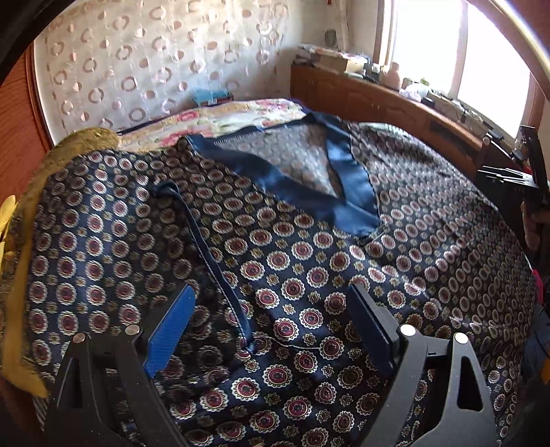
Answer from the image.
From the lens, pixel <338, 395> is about 8.6cm away.
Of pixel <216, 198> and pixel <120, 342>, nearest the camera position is pixel <120, 342>.
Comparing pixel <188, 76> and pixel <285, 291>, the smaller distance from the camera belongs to pixel <285, 291>.
